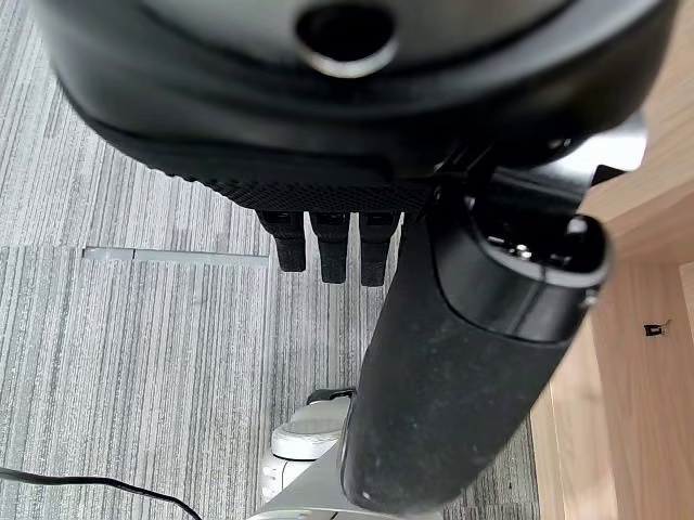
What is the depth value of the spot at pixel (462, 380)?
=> 6.4 cm.
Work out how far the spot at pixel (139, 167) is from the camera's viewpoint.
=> 68.6 cm.
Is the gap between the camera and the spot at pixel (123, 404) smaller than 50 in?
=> Yes.
